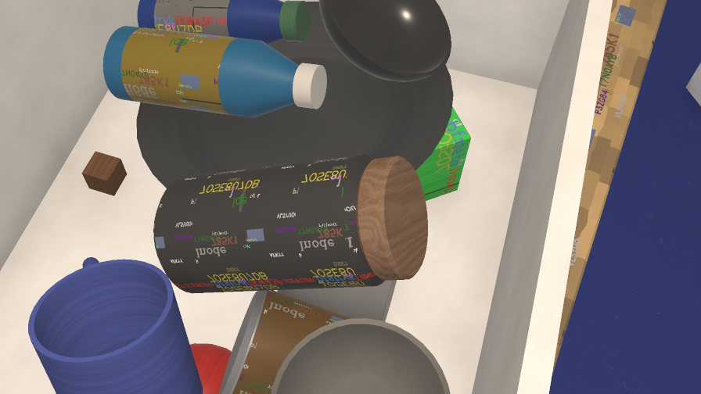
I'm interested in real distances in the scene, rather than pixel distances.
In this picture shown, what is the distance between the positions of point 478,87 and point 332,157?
216mm

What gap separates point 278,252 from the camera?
0.393 meters

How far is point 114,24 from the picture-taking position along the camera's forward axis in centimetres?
67.9

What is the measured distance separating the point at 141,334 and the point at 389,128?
225mm

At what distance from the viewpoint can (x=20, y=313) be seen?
584 millimetres

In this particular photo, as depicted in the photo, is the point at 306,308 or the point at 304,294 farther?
the point at 304,294

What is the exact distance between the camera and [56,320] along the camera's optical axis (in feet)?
1.434

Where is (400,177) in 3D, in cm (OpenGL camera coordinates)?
(2.5, 1.0, -39.2)

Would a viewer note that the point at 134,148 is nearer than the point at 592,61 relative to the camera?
No

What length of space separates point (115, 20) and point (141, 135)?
17.1cm

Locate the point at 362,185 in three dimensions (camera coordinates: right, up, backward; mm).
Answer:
(6, 6, -378)

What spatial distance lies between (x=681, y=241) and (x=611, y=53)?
918 millimetres

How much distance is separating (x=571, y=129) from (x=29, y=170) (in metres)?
0.417

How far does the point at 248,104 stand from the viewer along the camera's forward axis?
1.728 ft

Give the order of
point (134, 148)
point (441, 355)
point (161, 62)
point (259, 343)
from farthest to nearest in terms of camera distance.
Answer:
point (134, 148) → point (441, 355) → point (161, 62) → point (259, 343)

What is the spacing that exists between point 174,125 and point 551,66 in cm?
30.1

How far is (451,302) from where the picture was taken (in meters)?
0.598

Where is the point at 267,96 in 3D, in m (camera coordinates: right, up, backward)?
(-0.056, 0.068, -0.524)

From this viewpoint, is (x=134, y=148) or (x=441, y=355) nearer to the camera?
(x=441, y=355)

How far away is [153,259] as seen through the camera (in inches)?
24.05

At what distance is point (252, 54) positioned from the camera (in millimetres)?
521

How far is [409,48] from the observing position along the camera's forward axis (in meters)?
0.597

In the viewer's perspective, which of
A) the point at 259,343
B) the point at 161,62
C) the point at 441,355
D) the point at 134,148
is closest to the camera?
the point at 259,343
